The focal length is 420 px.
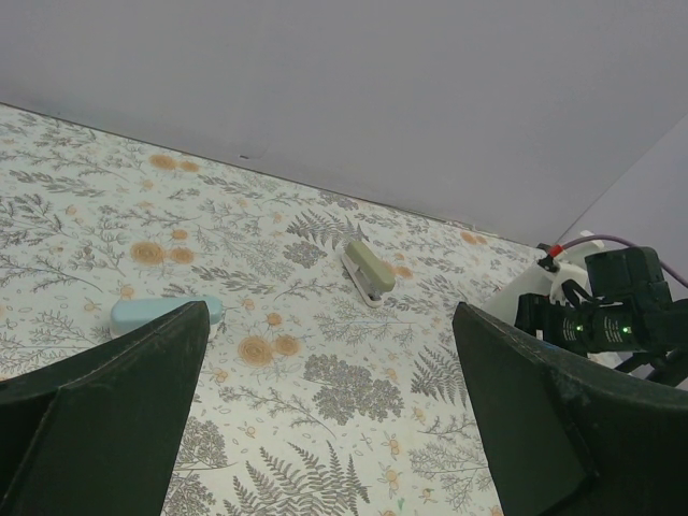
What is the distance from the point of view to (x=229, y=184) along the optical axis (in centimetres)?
68.1

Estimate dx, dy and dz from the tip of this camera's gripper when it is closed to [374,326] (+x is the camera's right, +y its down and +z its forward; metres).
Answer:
(0.056, 0.072, 0.439)

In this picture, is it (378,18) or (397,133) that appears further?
(397,133)

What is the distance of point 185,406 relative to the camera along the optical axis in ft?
0.420

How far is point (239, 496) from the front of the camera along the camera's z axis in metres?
0.368

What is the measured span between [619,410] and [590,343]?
524 mm

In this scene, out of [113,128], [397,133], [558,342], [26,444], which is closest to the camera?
[26,444]

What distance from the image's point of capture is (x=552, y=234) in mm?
1029

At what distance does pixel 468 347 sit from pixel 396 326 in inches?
18.79

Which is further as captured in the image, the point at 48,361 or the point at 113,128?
the point at 113,128

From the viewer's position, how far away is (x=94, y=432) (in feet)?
0.262

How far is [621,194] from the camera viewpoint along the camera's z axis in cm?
91.6

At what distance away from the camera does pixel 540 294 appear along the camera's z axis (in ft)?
2.098

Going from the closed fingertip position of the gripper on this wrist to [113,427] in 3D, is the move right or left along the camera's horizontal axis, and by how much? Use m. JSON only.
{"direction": "left", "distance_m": 0.045}

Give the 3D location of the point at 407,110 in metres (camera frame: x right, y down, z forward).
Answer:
(0.128, -0.267, 0.741)

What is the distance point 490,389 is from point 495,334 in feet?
0.052

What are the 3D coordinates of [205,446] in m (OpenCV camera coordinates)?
(-0.119, 0.170, 0.385)

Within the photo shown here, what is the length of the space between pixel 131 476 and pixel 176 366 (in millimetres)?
32

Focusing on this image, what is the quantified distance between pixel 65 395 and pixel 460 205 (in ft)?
3.001

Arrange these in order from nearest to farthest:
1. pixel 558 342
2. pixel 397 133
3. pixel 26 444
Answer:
pixel 26 444 < pixel 558 342 < pixel 397 133

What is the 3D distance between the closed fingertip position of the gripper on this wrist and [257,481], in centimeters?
30.5

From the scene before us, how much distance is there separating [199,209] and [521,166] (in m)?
0.648

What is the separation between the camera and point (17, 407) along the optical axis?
0.061 meters

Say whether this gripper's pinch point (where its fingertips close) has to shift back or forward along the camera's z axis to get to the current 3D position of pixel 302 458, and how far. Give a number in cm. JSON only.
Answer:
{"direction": "forward", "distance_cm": 26.6}

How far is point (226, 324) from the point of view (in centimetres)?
49.1

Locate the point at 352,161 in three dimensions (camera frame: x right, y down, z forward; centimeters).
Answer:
(3.1, -18.9, 79.7)

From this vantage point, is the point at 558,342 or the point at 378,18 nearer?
the point at 558,342
